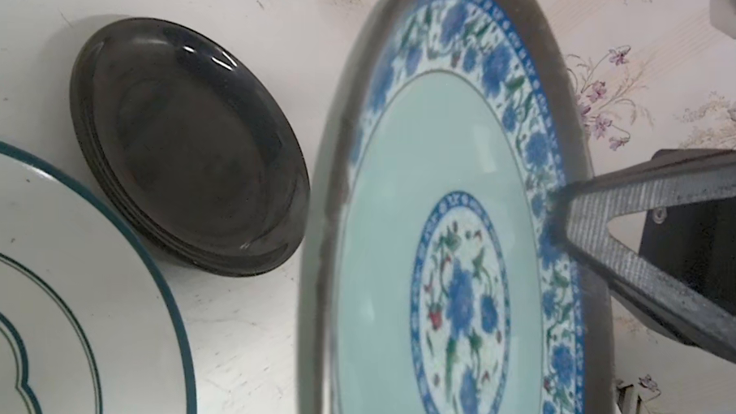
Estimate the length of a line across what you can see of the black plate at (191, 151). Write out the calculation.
Real size ≈ 14.5 cm
Opposite edges: (92, 37), (288, 257)
Size in pixels = √((288 - 92)² + (257 - 37)²) = 295 px
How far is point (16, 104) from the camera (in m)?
0.246
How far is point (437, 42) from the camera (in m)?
0.116
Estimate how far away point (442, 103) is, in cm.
12.1
